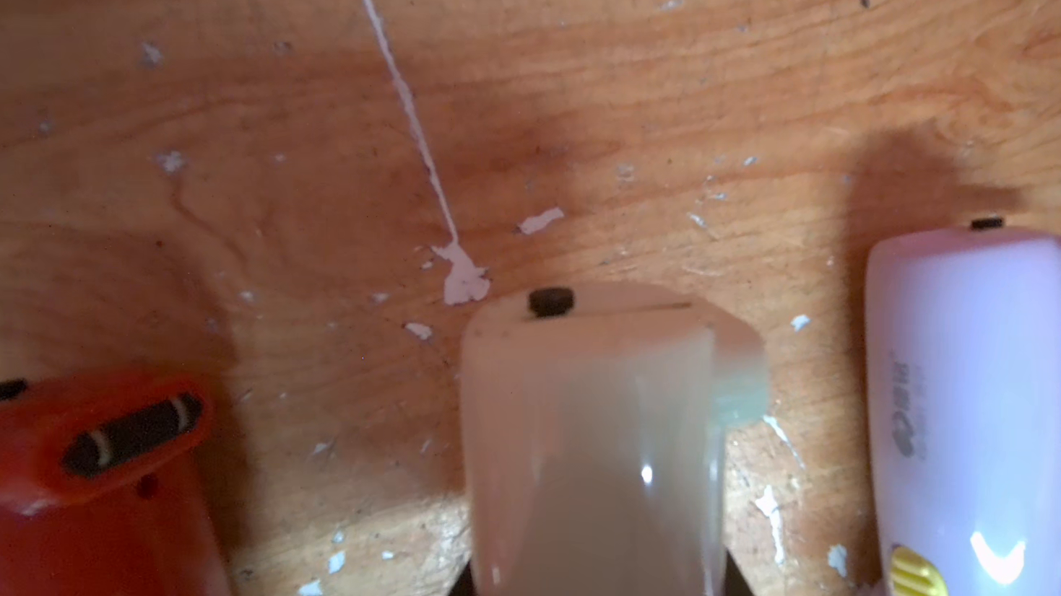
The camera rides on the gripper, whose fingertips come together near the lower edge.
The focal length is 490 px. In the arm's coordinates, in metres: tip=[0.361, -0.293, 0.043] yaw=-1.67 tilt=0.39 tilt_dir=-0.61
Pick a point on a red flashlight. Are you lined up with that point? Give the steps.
Red flashlight: pixel (50, 549)
Going straight down, the gripper lands at: (601, 567)
Gap right in the image ≈ -0.083 m
Gap up in the image ≈ 0.019 m
Image right, in the arm's axes = (cos(yaw), sin(yaw)) = (cos(-1.67), sin(-1.67)) = (-0.099, -0.995)
Image up, in the arm's axes = (-sin(yaw), cos(yaw)) = (0.995, -0.099)
Move = gap right × image right + gap up × image up = -0.083 × (-0.099, -0.995) + 0.019 × (0.995, -0.099) = (0.027, 0.081) m
Goal = tip + move = (0.361, -0.293) + (0.027, 0.081) = (0.388, -0.212) m
Length of the move = √(0.027² + 0.081²) = 0.085 m
Lined up (within 0.02 m)? 0.085 ≥ 0.02, so no
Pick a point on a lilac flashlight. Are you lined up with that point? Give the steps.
Lilac flashlight: pixel (971, 458)
Going straight down, the gripper lands at: (601, 567)
Gap right in the image ≈ 0.077 m
Gap up in the image ≈ 0.017 m
Image right, in the arm's axes = (cos(yaw), sin(yaw)) = (cos(-1.67), sin(-1.67)) = (-0.099, -0.995)
Image up, in the arm's axes = (-sin(yaw), cos(yaw)) = (0.995, -0.099)
Move = gap right × image right + gap up × image up = 0.077 × (-0.099, -0.995) + 0.017 × (0.995, -0.099) = (0.009, -0.078) m
Goal = tip + move = (0.361, -0.293) + (0.009, -0.078) = (0.370, -0.371) m
Length of the move = √(0.009² + (-0.078)²) = 0.079 m
Lined up (within 0.02 m)? 0.079 ≥ 0.02, so no
